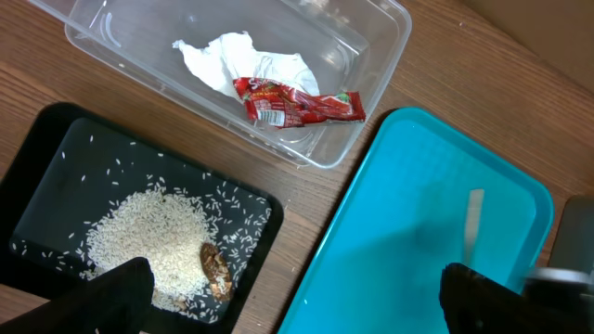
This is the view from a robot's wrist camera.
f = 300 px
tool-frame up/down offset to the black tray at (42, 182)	0.085 m down
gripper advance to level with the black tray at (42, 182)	0.214 m
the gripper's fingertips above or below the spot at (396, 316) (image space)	Above
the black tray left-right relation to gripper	Left
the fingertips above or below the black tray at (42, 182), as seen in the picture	Below
